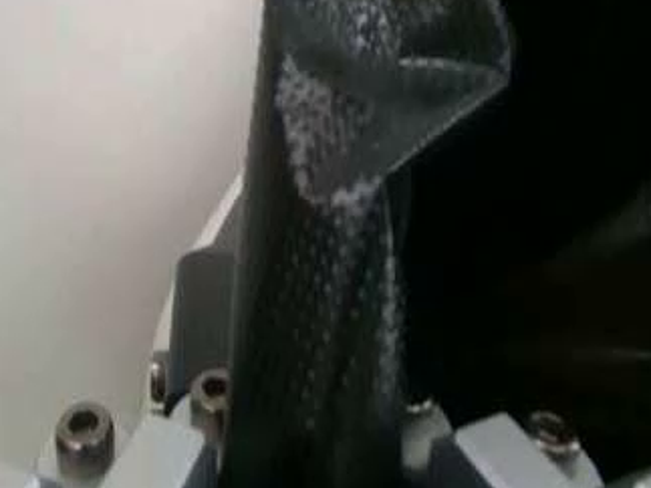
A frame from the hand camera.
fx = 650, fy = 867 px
Operator: What distance is pixel 103,130 from the camera at? Use a full sentence.
Robot: In this image, the depth of pixel 103,130 is roughly 34.0 cm.
Operator: Estimate how far from the lens pixel 113,176 is. Use a full sentence.
Robot: In this image, the depth of pixel 113,176 is roughly 35.3 cm.
Operator: camera to pixel 293,486 distance pls
Tell me briefly.
Robot: The depth of pixel 293,486 is 8.9 cm.
Operator: Need depth of pixel 49,315 from the camera. Tell me briefly.
Robot: The camera sees pixel 49,315 at a depth of 36.7 cm.
Operator: How much distance separates the camera from pixel 200,19? Tell me briefly.
Robot: Pixel 200,19 has a depth from the camera of 34.4 cm.
Operator: what depth is pixel 65,267 at
Use a full sentence.
Robot: The distance between the camera and pixel 65,267 comes out to 36.0 cm.
Operator: Is pixel 373,79 less than 20 cm from the camera? True or false?
Robot: true
